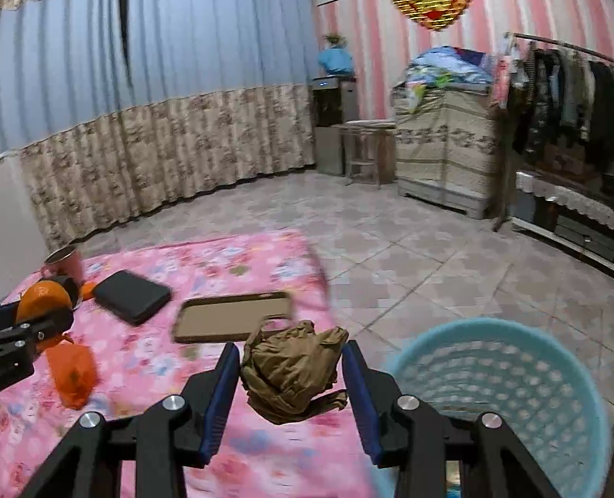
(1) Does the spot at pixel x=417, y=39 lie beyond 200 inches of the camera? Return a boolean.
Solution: false
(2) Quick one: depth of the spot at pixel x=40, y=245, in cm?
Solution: around 138.2 centimeters
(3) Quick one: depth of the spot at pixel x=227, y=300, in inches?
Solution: around 14.4 inches
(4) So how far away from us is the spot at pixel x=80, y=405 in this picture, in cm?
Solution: around 20.2 centimeters
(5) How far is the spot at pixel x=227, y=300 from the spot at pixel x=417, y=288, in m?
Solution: around 0.973 meters
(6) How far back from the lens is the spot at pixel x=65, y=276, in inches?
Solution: around 13.8 inches
